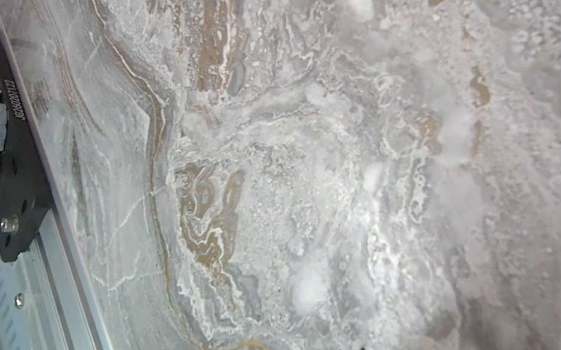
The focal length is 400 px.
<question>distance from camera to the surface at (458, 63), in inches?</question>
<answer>Approx. 4.7 in.</answer>
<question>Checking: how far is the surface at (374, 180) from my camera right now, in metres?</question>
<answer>Approx. 0.140 m.</answer>
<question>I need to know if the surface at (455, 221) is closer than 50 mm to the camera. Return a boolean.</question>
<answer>False</answer>
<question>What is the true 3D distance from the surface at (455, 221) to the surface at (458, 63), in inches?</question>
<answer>Approx. 1.8 in.</answer>
